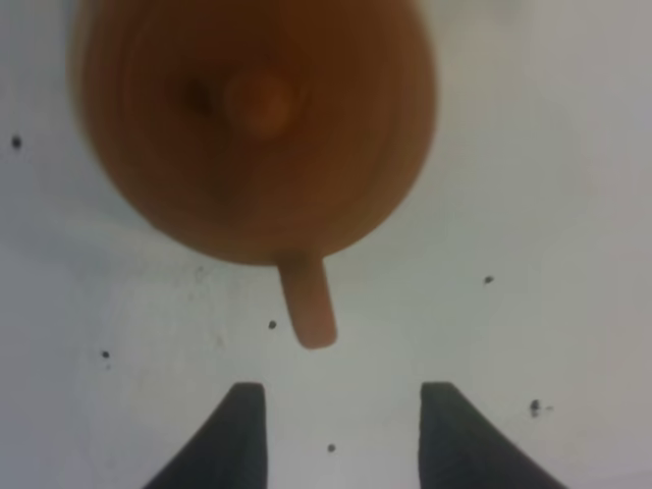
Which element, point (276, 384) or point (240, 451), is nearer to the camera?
point (240, 451)

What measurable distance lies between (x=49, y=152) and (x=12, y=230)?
31 mm

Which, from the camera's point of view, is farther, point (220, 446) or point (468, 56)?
point (468, 56)

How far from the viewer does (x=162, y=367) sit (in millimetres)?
232

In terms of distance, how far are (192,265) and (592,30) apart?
0.157 m

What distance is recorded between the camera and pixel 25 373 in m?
0.229

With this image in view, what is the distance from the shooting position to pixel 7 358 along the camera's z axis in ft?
0.743

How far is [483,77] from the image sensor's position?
207 mm

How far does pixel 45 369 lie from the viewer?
0.229m

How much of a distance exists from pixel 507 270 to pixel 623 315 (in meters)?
0.052

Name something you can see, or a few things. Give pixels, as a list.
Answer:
- teapot (255, 133)

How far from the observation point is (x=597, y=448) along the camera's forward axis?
0.859 feet

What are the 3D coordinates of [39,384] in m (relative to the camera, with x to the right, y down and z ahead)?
(-0.108, 0.050, 0.231)

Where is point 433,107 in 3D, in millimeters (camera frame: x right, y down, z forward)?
(34, -47, 208)

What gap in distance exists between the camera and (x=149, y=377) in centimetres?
23.3

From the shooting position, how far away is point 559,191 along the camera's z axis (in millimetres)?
222
